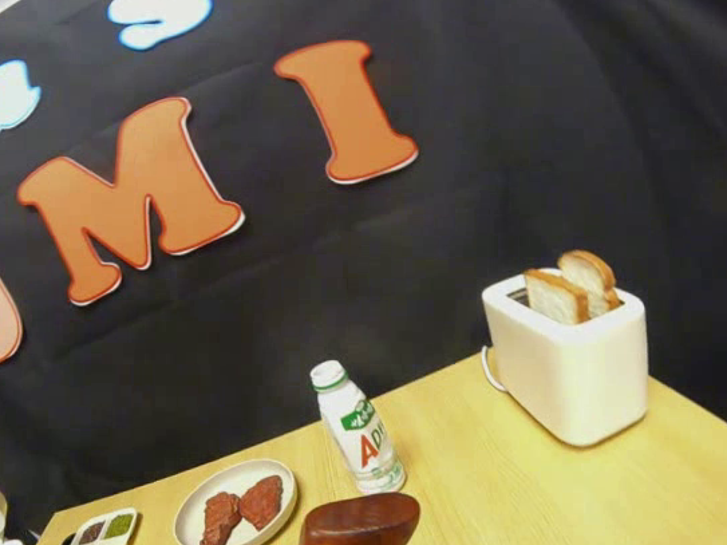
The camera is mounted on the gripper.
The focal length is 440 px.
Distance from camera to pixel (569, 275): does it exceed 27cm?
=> Yes.
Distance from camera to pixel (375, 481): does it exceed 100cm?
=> No.
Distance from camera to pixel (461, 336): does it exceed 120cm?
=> No.
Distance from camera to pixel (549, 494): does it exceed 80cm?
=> No.
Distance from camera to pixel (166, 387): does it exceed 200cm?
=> No.
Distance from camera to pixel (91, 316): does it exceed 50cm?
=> Yes.
